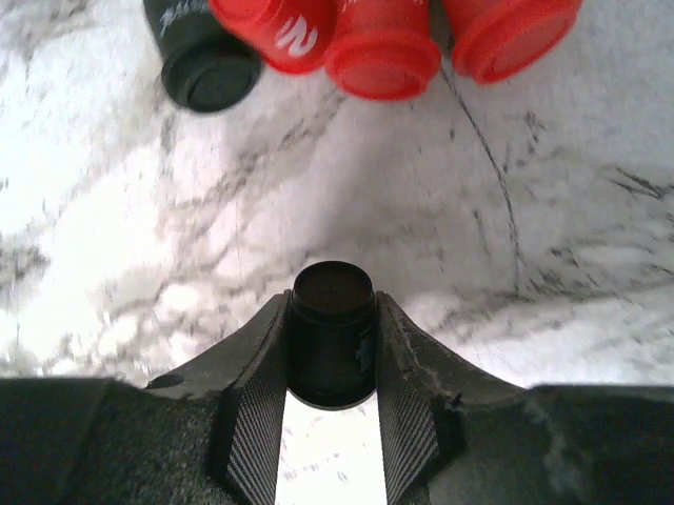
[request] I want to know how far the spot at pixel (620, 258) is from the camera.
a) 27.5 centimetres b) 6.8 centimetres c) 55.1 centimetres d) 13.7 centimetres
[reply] d
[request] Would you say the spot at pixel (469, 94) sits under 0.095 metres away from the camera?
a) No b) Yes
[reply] a
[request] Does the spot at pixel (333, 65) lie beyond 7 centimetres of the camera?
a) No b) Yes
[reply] b
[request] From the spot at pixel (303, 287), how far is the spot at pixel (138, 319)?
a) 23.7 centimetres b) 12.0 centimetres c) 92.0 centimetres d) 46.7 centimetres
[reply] b
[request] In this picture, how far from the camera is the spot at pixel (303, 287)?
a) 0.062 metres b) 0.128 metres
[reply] b
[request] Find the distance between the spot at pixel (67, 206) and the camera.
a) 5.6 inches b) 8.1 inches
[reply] b
